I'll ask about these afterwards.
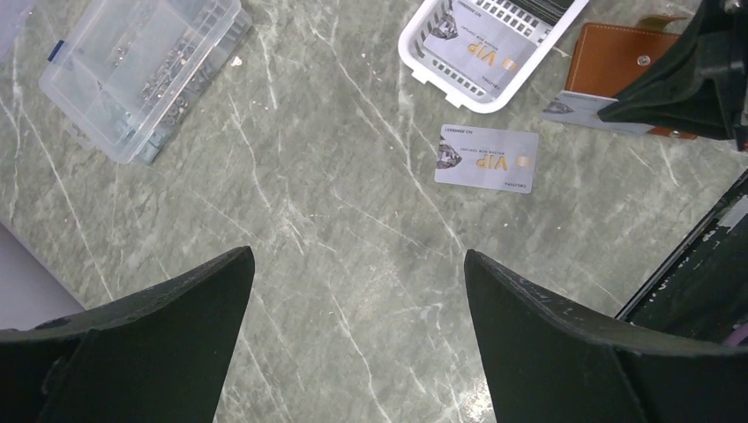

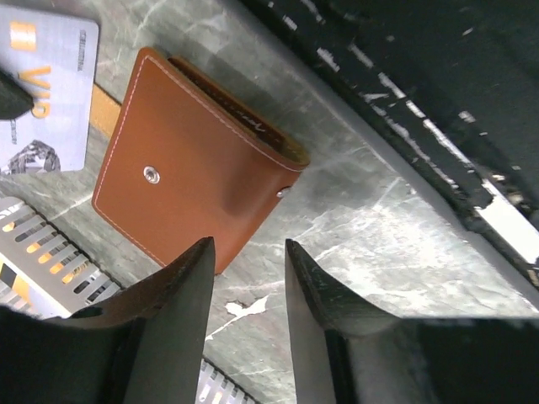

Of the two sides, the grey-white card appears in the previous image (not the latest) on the right.
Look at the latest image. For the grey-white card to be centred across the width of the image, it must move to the right.
